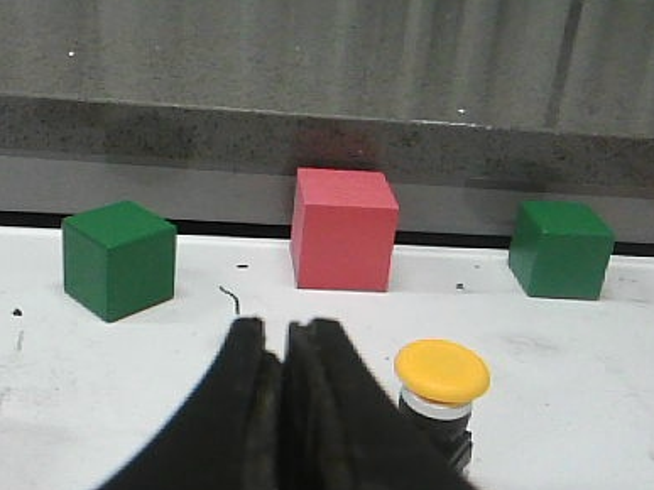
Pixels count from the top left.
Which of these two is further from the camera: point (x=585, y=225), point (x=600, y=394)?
point (x=585, y=225)
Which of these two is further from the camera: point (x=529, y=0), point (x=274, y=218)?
point (x=529, y=0)
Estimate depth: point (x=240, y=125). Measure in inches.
21.9in
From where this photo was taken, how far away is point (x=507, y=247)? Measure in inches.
24.5in
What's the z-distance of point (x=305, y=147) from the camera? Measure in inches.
22.3in
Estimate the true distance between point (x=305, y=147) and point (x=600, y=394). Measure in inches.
9.6in
